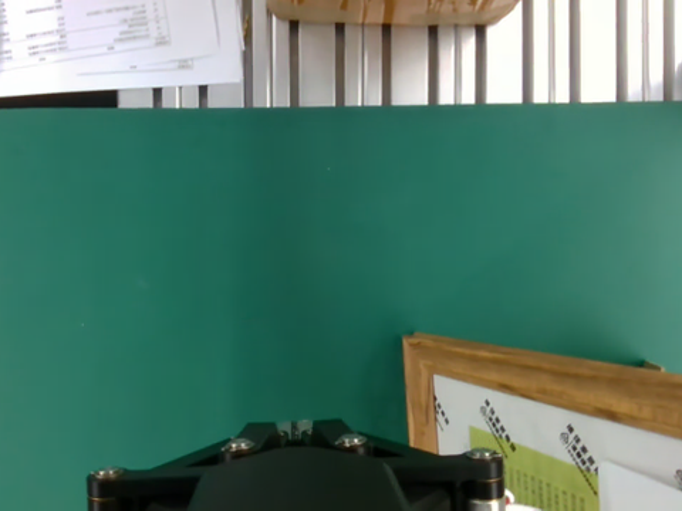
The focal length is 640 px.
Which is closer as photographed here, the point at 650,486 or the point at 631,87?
the point at 650,486

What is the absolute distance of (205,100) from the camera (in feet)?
1.843

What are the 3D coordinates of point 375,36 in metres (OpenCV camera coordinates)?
(0.030, -0.191, 0.565)

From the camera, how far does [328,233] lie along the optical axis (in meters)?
0.564

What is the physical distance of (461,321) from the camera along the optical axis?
569 millimetres

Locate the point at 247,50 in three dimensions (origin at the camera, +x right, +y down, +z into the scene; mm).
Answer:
(-81, -179, 561)

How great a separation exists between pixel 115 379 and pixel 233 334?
112 millimetres

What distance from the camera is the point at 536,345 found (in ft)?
1.872

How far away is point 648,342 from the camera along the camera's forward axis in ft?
1.879

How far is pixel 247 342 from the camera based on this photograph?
0.562m

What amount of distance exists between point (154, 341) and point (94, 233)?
109mm

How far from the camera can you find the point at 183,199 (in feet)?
1.836

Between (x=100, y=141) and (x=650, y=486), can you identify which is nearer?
(x=650, y=486)

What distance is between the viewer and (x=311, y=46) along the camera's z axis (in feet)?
1.847

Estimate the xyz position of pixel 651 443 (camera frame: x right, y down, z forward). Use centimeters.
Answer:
(16.1, 9.8, 34.3)

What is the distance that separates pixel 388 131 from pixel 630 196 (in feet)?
0.705

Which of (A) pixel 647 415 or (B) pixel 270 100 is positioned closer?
(A) pixel 647 415

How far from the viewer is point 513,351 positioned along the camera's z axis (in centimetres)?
44.0

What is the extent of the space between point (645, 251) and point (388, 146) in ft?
0.784

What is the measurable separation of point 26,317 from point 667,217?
56.6 cm

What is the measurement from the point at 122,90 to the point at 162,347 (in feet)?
0.753
